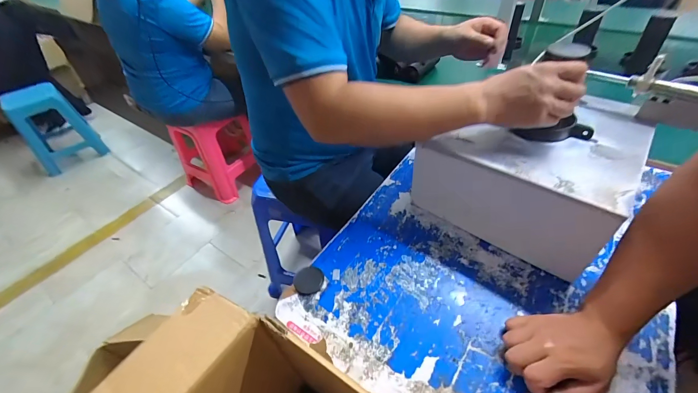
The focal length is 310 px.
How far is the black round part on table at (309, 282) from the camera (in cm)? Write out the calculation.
Edge pixels: (292, 280), (325, 280)
Actual span ~ 5.5 cm
Span in the image = 325 - 292 = 33 px
Depth = focal length * actual span / span in the image = 310 * 5.5 / 33 = 51.7 cm
